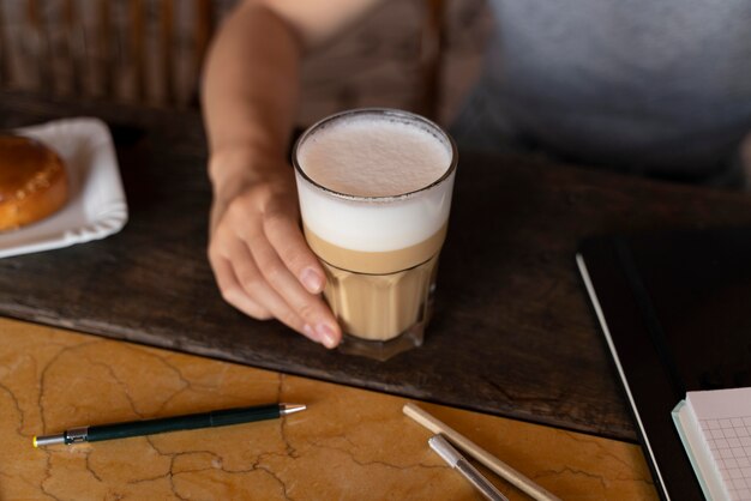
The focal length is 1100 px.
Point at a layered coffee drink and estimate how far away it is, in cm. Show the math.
Location: (377, 219)
Endpoints: (370, 109), (382, 358)
Span in the image = sqrt((382 - 370)^2 + (358 - 109)^2) = 249 px
Actual span: about 12.7 cm
Depth = focal length * actual span / span in the image = 1100 * 12.7 / 249 = 56.1 cm
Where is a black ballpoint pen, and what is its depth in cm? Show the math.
Location: (168, 423)
Endpoints: (34, 442), (305, 406)
Span in the image = sqrt((305 - 34)^2 + (442 - 406)^2) = 273 px
Actual span: about 13.8 cm
Depth = focal length * actual span / span in the image = 1100 * 13.8 / 273 = 55.6 cm
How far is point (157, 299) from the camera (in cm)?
62.9
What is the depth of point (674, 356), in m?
0.579
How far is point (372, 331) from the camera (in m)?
0.602
